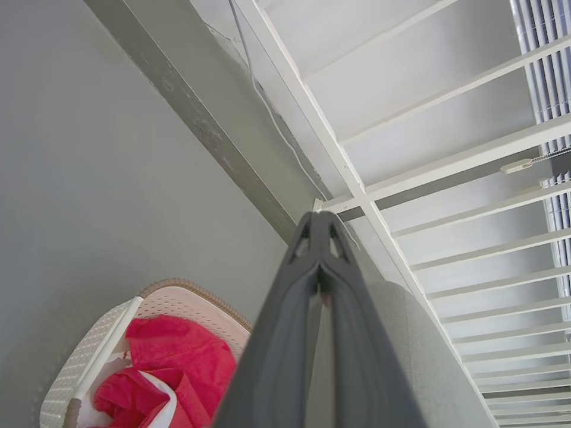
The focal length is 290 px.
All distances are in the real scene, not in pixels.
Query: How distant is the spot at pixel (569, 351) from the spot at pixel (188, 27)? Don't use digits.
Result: one hundred seventy-nine centimetres
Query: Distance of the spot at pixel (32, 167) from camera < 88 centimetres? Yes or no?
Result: yes
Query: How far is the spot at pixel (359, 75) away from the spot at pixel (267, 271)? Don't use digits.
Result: sixty-six centimetres
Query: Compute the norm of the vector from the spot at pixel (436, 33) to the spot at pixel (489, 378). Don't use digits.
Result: one hundred fifty-nine centimetres
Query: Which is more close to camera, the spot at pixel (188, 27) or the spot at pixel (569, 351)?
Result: the spot at pixel (188, 27)
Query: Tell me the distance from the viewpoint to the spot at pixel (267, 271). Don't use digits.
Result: seventy-eight centimetres
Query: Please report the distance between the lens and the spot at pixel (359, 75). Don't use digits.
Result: eighty-eight centimetres
